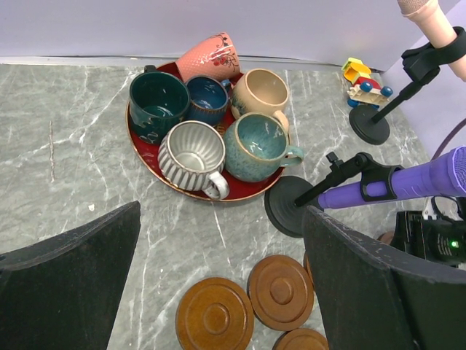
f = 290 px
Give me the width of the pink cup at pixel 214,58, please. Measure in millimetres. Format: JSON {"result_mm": 68}
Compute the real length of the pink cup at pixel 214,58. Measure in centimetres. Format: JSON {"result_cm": 10.4}
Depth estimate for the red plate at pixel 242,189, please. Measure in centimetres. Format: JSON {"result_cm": 48.7}
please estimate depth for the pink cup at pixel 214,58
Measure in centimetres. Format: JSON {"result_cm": 49.8}
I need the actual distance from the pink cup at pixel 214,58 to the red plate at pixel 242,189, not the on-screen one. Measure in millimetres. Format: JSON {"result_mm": 234}
